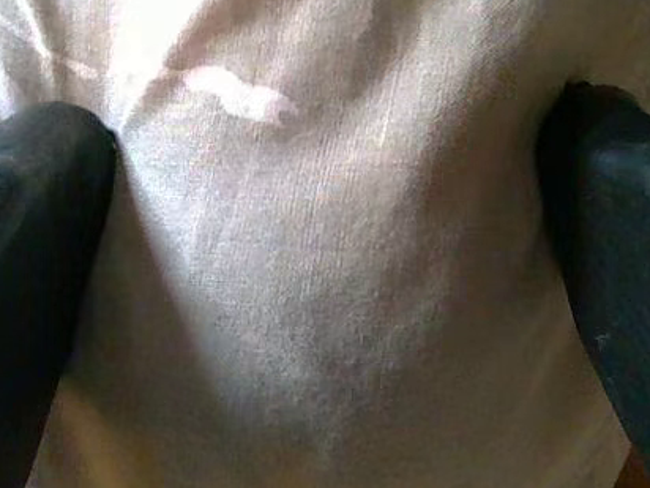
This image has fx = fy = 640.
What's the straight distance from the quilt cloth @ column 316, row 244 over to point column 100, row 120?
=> 3.4 centimeters.
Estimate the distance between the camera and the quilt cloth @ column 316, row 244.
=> 7.7 centimeters.
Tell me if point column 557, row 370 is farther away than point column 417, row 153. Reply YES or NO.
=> YES.
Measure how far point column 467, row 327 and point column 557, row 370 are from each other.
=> 2.3 centimeters.
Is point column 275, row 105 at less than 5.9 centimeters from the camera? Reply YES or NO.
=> NO.
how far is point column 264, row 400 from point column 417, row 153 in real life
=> 3.7 centimeters.
